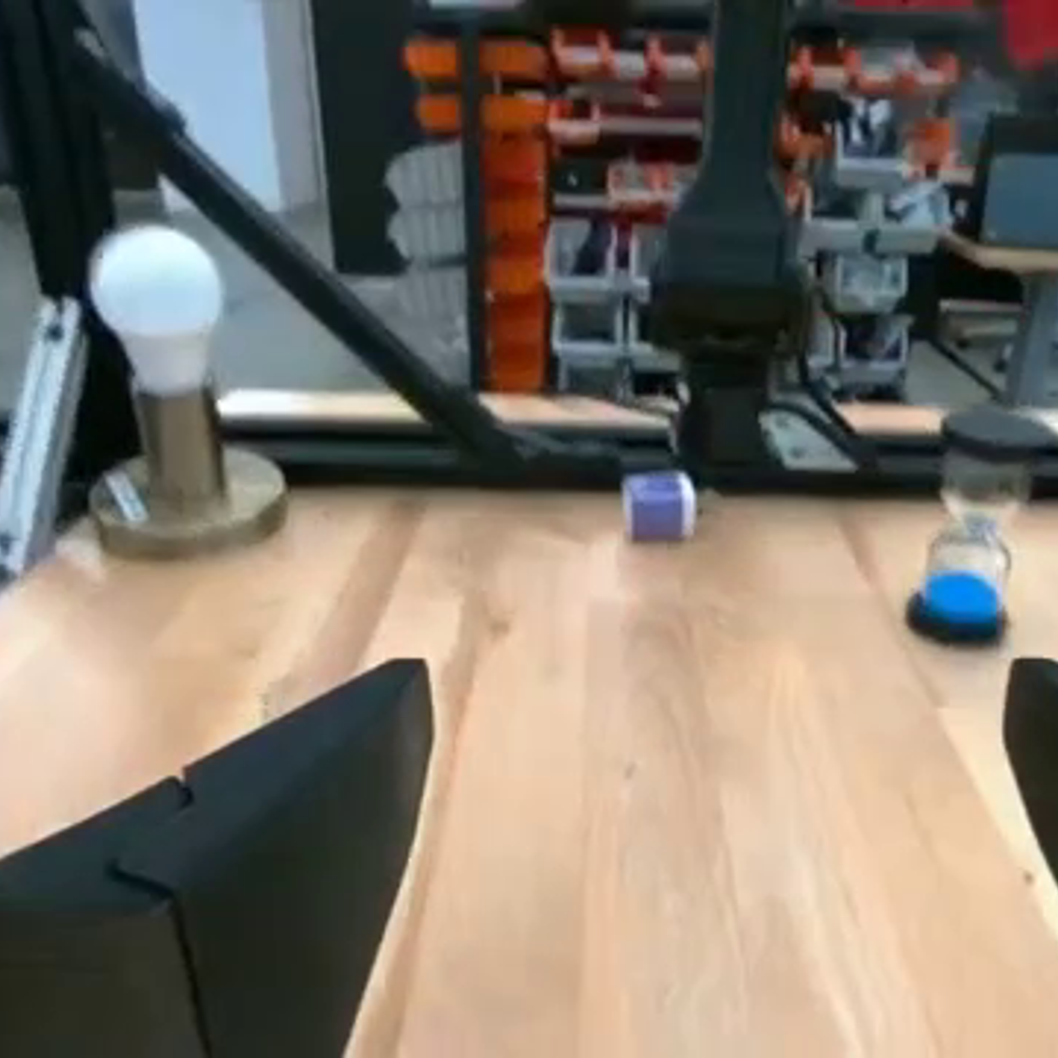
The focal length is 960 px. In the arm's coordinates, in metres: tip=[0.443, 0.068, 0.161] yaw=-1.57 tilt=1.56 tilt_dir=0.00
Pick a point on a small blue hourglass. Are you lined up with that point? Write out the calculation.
Small blue hourglass: pixel (962, 562)
Spot straight below the gripper: below the image
Gap right in the image ≈ 0.143 m
Gap up in the image ≈ 0.301 m
Image right, in the arm's axes = (cos(yaw), sin(yaw)) = (cos(-1.57), sin(-1.57)) = (0.001, -1.000)
Image up, in the arm's axes = (-sin(yaw), cos(yaw)) = (1.000, 0.001)
Move = gap right × image right + gap up × image up = 0.143 × (0.001, -1.000) + 0.301 × (1.000, 0.001) = (0.301, -0.143) m
New position = tip + move = (0.443, 0.068) + (0.301, -0.143) = (0.744, -0.075) m
Distance to move = √(0.301² + (-0.143)²) = 0.333 m
Lined up (within 0.02 m)? 0.333 ≥ 0.02, so no
